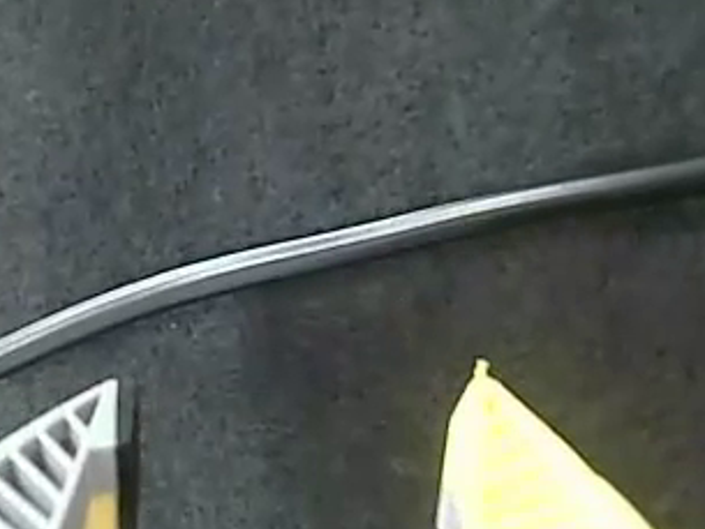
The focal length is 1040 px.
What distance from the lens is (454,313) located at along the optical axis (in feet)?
0.567

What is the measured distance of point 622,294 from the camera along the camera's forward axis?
0.166 m

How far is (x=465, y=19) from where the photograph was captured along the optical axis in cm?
17.7

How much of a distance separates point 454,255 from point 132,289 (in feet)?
0.194

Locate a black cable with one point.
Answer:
[3, 356]

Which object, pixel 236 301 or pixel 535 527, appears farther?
pixel 236 301

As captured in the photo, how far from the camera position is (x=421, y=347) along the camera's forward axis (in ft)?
0.570

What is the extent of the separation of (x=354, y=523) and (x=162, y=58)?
0.090 metres

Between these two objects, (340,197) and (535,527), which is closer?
(535,527)

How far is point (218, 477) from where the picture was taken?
7.15 inches

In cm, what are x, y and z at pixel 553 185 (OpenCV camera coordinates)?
(3.1, -1.2, 17.0)

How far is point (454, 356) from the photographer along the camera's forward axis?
0.172 meters

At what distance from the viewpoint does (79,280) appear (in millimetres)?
193

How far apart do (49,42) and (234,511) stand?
0.318ft

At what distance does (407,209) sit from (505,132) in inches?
0.77

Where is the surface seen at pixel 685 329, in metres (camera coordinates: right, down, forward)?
(0.049, 0.010, 0.163)

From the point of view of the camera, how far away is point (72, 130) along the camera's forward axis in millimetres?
196
